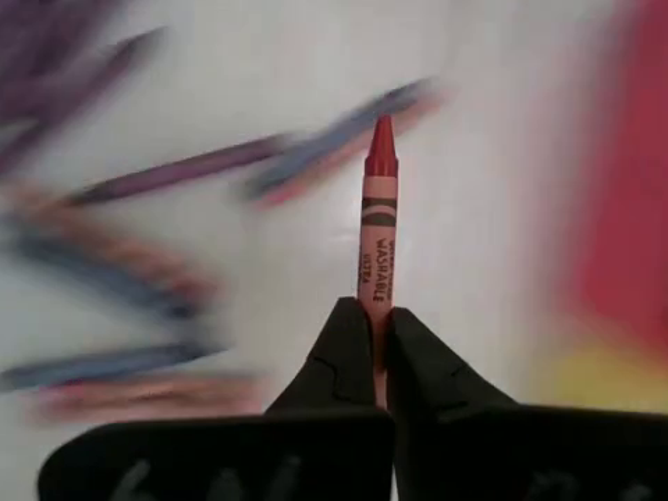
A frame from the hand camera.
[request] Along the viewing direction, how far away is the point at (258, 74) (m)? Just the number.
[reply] 0.187
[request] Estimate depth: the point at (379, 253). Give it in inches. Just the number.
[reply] 3.9
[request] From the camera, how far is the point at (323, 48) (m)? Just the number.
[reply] 0.191
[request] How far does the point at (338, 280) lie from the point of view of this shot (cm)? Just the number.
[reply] 20.1
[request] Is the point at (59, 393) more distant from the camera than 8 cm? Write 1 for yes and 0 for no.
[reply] 1
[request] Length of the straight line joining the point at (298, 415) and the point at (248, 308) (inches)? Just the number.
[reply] 6.3
